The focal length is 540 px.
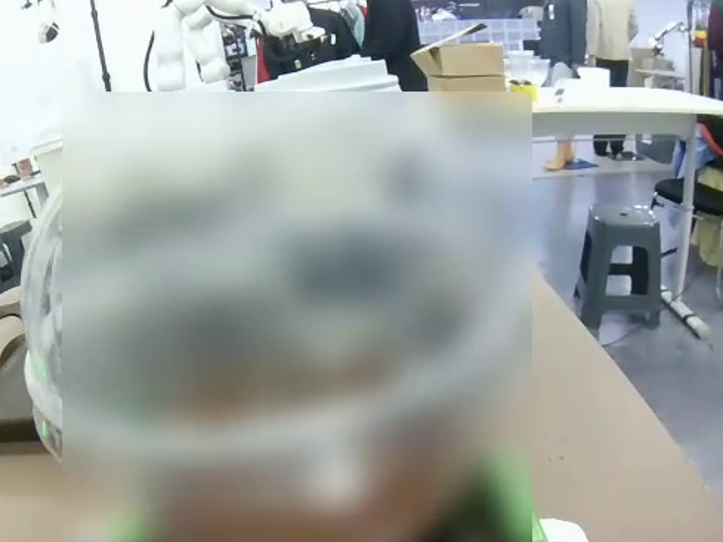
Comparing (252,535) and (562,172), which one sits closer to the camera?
(252,535)

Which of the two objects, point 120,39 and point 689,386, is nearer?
point 689,386

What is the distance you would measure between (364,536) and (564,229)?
10.007ft

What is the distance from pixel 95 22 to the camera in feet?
6.463

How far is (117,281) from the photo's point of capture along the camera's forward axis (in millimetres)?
72

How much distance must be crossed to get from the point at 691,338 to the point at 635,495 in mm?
1920

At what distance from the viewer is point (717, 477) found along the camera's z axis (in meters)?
1.151

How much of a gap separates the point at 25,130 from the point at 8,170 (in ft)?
0.589

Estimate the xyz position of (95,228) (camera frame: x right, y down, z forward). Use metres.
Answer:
(-0.039, -0.007, 0.072)

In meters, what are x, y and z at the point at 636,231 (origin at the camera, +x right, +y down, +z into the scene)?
(1.015, -0.163, 1.808)

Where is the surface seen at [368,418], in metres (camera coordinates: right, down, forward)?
(0.001, 0.021, 0.075)

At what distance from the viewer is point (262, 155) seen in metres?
0.077

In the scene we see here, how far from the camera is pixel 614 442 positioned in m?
0.240

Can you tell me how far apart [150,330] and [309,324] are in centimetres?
2.3

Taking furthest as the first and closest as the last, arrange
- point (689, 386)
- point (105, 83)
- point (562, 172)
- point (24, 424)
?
point (562, 172), point (105, 83), point (689, 386), point (24, 424)

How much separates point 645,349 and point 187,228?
200.7 centimetres

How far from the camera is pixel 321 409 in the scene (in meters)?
0.074

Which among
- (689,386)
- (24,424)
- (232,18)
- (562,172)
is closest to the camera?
(24,424)

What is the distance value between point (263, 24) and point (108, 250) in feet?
7.332

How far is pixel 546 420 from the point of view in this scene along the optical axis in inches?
10.36

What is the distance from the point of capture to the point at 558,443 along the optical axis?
0.809ft

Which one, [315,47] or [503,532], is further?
[315,47]

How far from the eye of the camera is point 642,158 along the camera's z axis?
4.263 metres
